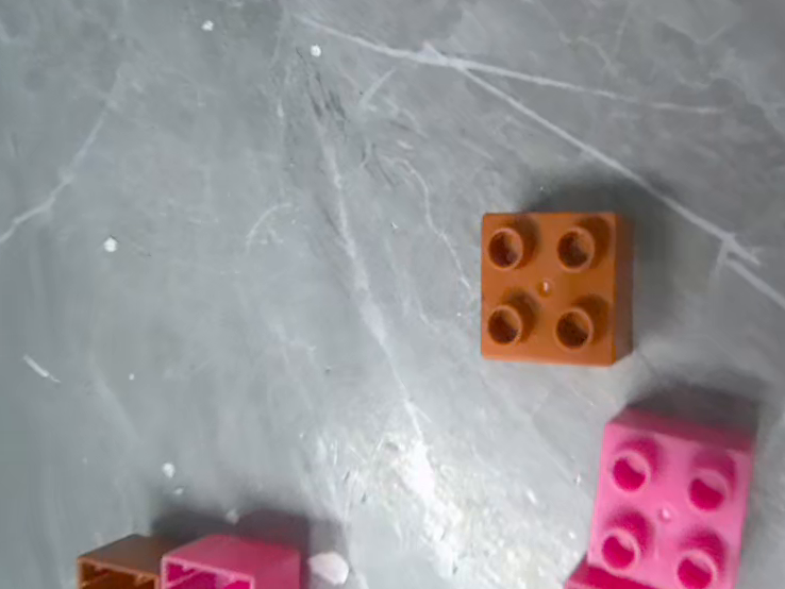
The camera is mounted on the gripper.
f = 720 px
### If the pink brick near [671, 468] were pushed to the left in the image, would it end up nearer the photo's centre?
yes

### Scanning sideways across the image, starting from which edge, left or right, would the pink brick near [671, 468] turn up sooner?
right

